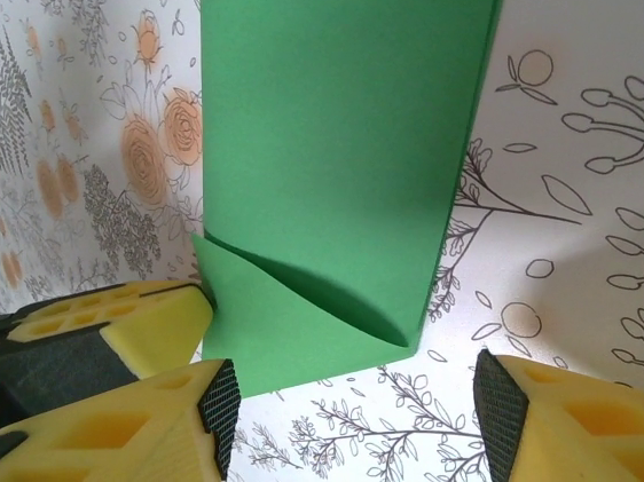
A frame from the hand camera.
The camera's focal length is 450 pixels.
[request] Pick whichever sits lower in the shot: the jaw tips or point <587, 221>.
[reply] In the shot, the jaw tips appear lower than point <587, 221>.
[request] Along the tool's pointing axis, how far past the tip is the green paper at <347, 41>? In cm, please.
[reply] That'd be 5.0 centimeters.
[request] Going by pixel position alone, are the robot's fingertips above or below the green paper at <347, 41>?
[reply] In the camera image, the robot's fingertips are below the green paper at <347, 41>.
